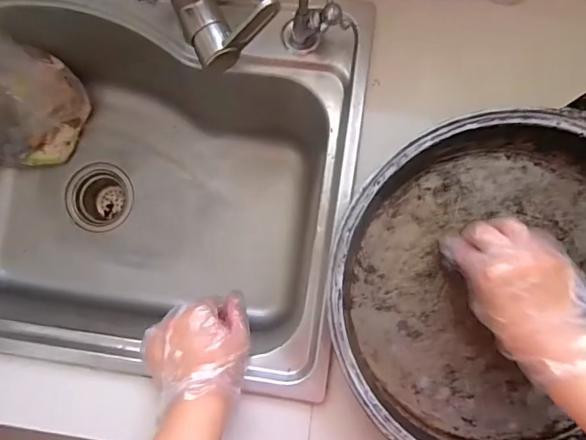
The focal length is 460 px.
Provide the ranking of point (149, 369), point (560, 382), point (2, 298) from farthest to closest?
point (2, 298) → point (149, 369) → point (560, 382)

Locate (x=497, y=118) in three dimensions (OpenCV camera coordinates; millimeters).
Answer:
(188, -91, 452)

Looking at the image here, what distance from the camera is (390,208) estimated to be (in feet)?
1.59

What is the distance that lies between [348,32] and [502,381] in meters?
0.40

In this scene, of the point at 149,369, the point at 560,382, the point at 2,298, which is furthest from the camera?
the point at 2,298

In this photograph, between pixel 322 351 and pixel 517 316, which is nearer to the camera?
pixel 517 316

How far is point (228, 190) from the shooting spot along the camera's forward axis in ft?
2.38

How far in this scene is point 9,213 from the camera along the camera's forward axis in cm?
68.3

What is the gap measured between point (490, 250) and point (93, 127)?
0.60 meters

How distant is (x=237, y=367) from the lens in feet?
1.45

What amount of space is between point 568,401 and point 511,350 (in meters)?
0.06

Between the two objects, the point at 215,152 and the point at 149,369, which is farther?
the point at 215,152

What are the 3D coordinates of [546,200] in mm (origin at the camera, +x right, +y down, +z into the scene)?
(255, -17, 491)

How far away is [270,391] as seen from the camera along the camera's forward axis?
0.46 m

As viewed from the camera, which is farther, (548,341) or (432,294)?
(432,294)

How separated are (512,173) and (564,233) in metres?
0.08

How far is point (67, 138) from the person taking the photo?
70.2 cm

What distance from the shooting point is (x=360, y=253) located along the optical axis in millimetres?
484

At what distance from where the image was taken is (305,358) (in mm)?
482

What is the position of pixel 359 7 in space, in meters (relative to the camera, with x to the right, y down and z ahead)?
(0.070, -0.227, 0.524)

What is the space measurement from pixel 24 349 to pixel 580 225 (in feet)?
2.14

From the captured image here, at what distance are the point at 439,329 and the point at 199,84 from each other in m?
0.48

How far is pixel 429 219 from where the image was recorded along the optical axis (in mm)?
489
